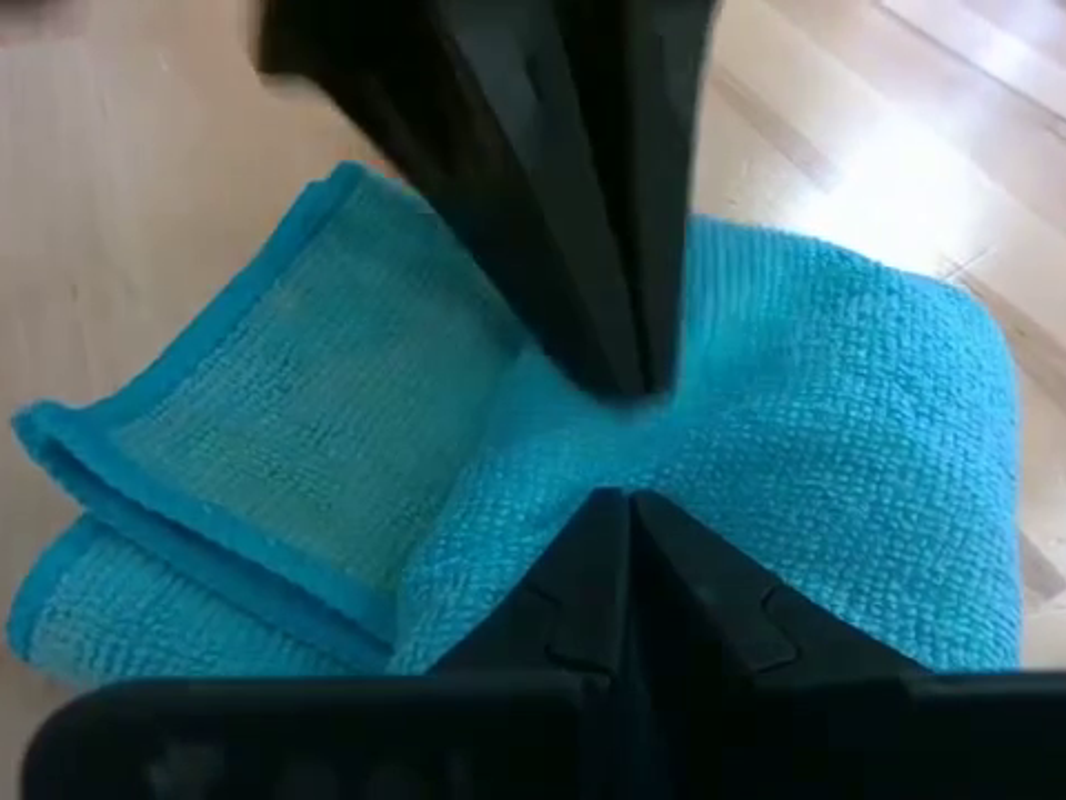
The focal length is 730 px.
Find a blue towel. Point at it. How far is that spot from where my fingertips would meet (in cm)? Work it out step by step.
Where the fingertips would meet: pixel (647, 523), depth: about 10.9 cm
Blue towel: pixel (329, 476), depth: about 12.2 cm
Forward = object depth - fingertip depth = 12.2 - 10.9 = 1.3 cm
Right of the fingertips: about -5.2 cm
Down from the fingertips: about -0.6 cm
Distance = sqrt(forward^2 + right^2 + down^2) = sqrt(1.3^2 + (-5.2)^2 + (-0.6)^2) = 5.4 cm
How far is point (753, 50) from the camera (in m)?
0.24
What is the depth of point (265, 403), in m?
0.13
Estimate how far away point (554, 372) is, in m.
0.12
